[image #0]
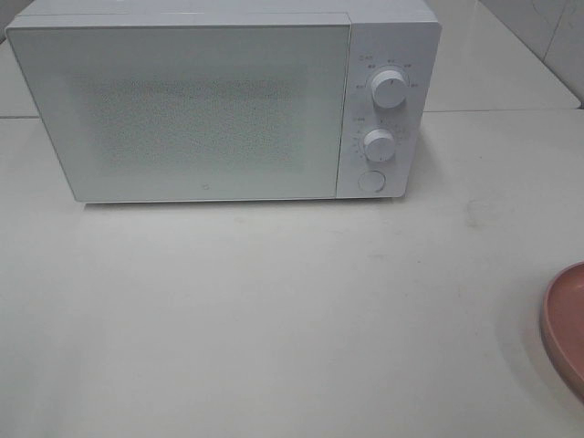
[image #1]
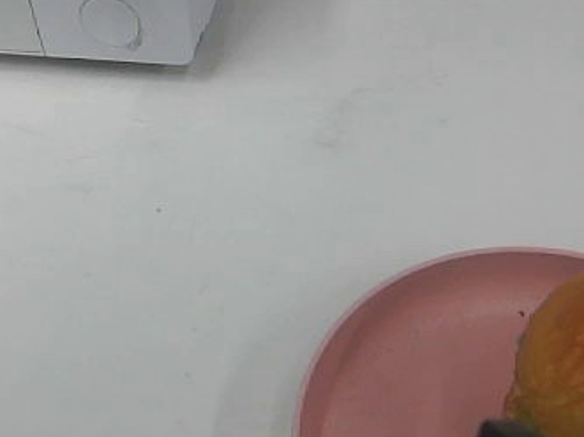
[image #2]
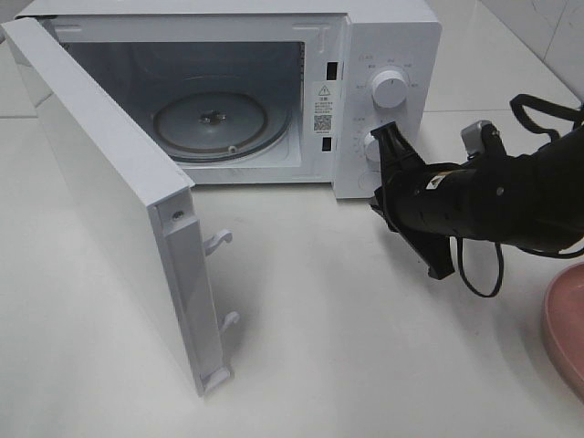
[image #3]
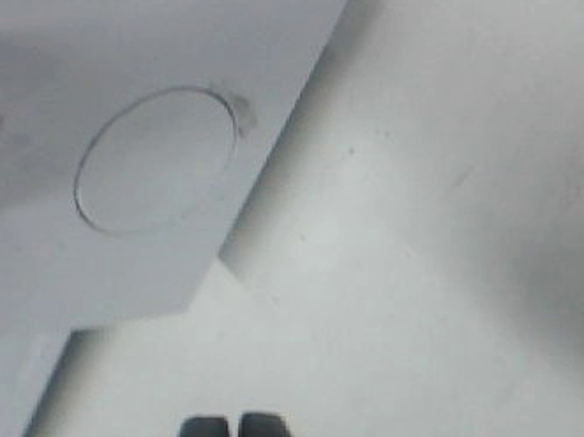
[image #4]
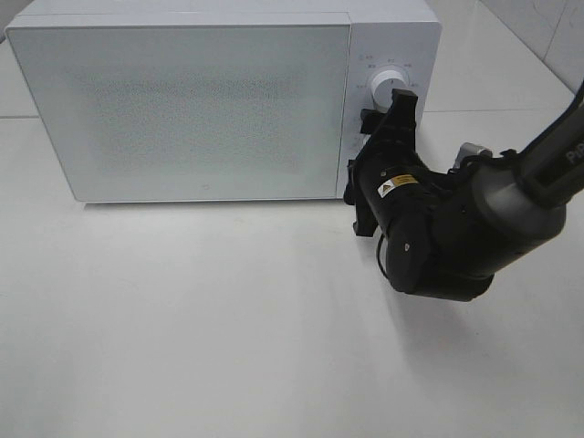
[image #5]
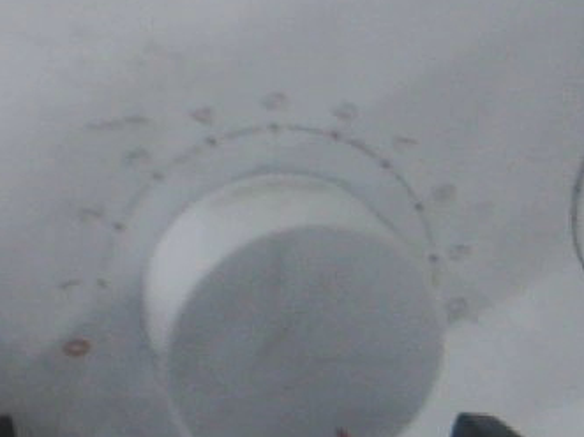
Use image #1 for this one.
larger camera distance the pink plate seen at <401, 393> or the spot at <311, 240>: the spot at <311, 240>
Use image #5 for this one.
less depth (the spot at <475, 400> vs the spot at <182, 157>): the spot at <182, 157>
